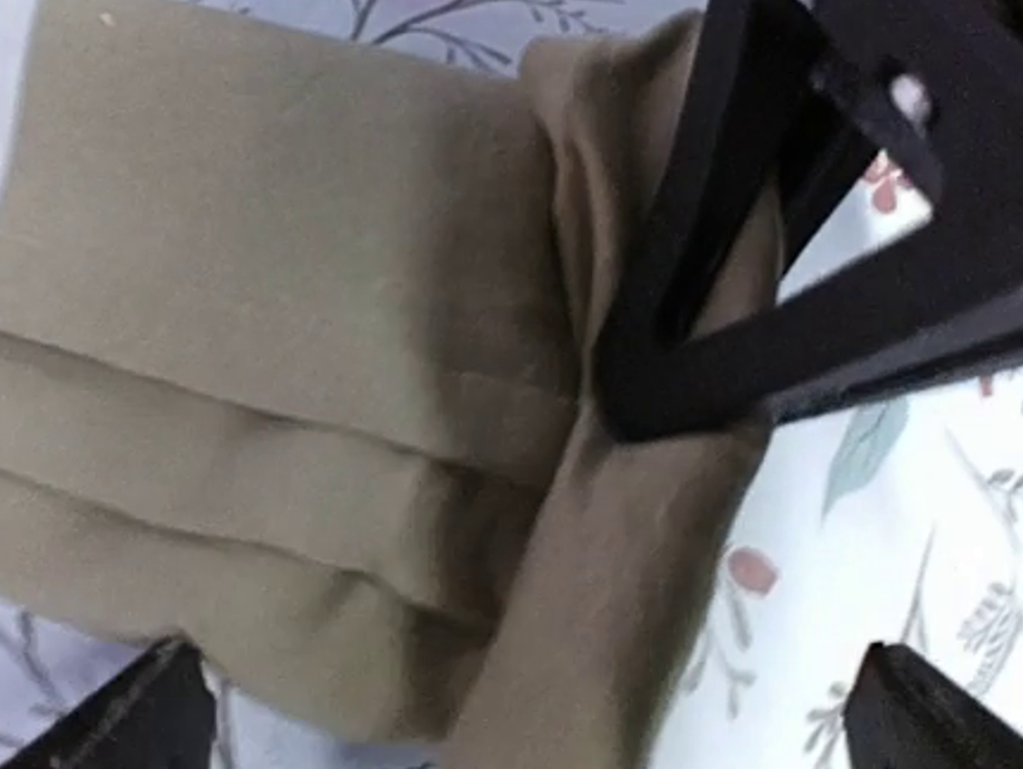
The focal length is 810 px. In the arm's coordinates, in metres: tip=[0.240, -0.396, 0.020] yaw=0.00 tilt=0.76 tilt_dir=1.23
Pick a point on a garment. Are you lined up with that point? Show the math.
Garment: pixel (227, 298)
Spot straight below the gripper: (531, 698)
Offset right in the picture ≈ -0.040 m
Offset up in the picture ≈ 0.051 m
Picture right, in the arm's axes = (cos(yaw), sin(yaw)) = (cos(0.00), sin(0.00)) = (1.000, 0.000)
Picture up, in the arm's axes = (-sin(yaw), cos(yaw)) = (0.000, 1.000)
Move = offset right × picture right + offset up × picture up = -0.040 × (1.000, 0.000) + 0.051 × (0.000, 1.000) = (-0.040, 0.051) m
Target = tip + move = (0.240, -0.396) + (-0.040, 0.051) = (0.200, -0.345) m
Length of the move = √((-0.040)² + 0.051²) = 0.065 m
Lined up (within 0.02 m)? 0.065 ≥ 0.02, so no
